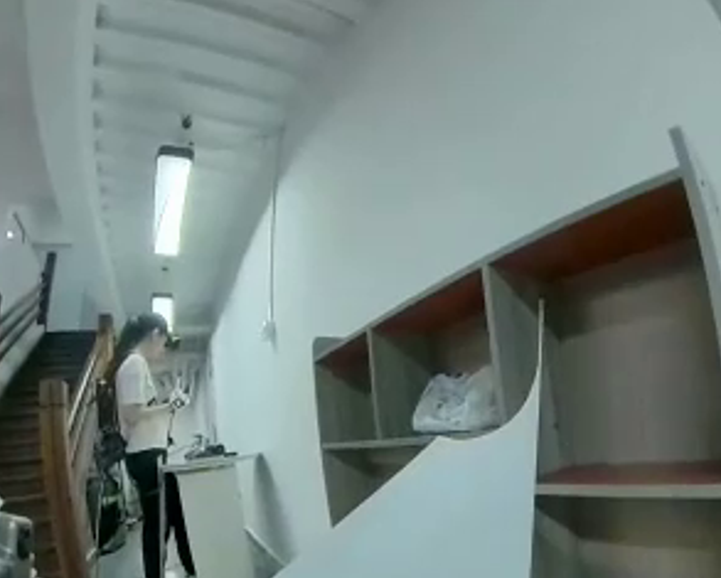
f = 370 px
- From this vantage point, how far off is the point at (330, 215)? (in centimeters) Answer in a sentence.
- Along the camera's viewing axis, the point at (330, 215) is 142 centimeters out.
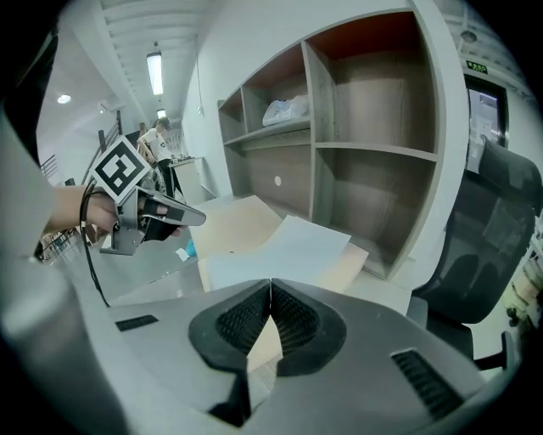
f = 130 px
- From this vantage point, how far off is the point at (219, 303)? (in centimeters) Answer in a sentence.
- Along the camera's viewing axis, the point at (219, 303) is 6 centimeters out.
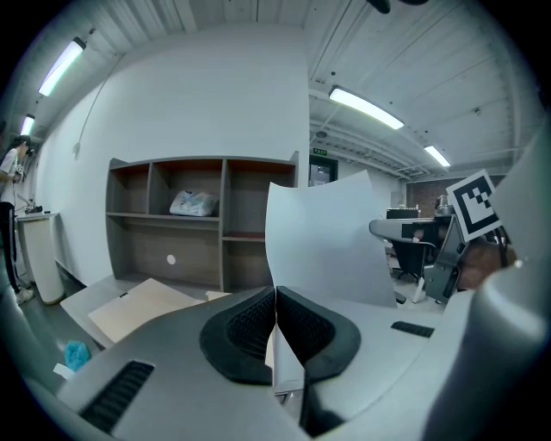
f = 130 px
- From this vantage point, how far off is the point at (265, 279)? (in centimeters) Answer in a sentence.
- Along the camera's viewing axis, the point at (265, 279) is 60 centimeters out.
